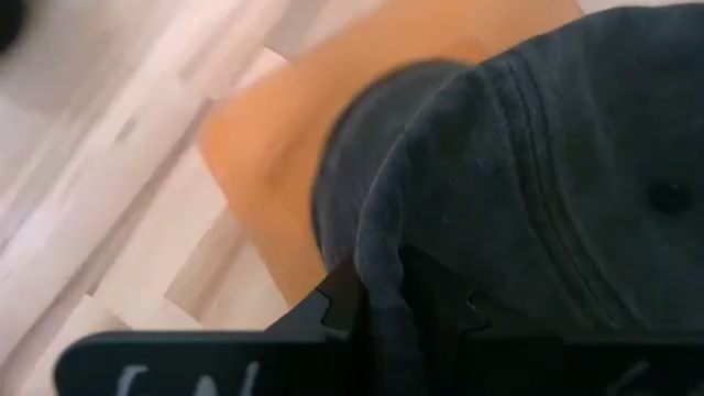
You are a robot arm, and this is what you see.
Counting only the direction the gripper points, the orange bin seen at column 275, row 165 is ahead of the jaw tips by 0.138 m.
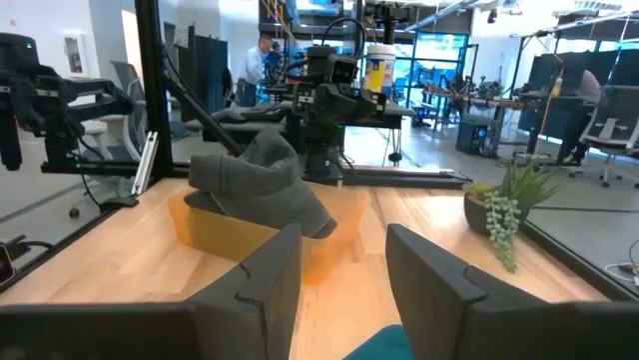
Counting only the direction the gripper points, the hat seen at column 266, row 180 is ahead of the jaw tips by 0.295 m.
